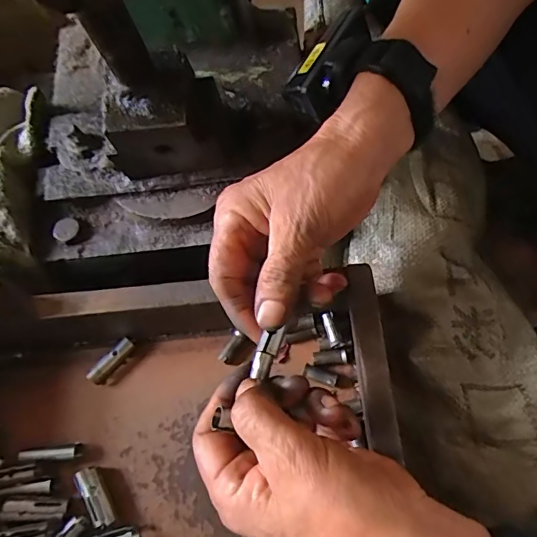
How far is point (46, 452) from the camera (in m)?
0.306
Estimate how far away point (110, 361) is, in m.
0.332
